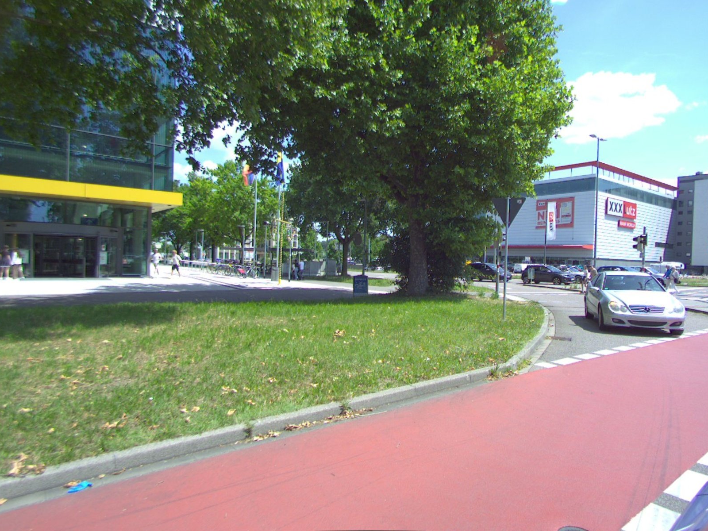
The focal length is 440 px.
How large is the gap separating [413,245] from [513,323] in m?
7.35

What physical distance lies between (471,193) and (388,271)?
4465 millimetres

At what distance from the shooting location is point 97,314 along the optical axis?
902cm

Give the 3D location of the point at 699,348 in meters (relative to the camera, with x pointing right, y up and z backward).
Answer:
(6.37, -1.47, -7.85)

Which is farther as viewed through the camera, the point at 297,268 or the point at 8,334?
the point at 297,268

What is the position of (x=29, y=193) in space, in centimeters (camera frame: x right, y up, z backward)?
(-1802, 385, -2515)

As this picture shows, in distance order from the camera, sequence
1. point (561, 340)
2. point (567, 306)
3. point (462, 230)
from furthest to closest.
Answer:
point (567, 306) > point (462, 230) > point (561, 340)

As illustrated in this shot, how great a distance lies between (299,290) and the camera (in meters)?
23.9

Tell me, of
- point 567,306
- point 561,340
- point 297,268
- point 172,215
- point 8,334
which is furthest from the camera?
point 172,215

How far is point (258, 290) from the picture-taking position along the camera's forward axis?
911 inches

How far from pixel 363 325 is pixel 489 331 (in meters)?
2.50

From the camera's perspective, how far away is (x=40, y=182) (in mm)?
23656

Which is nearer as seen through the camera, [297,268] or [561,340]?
[561,340]

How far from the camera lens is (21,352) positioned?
579 cm

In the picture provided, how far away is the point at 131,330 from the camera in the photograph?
24.2ft

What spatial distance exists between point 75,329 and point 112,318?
1.19 metres

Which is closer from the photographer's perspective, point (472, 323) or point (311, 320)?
point (311, 320)

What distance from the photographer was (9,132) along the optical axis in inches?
546

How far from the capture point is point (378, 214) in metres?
34.2

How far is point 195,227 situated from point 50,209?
40489 millimetres

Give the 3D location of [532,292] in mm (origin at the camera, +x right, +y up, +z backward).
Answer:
(10161, -1466, -24652)

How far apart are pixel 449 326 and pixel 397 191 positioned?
952 cm

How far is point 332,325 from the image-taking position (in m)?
7.76
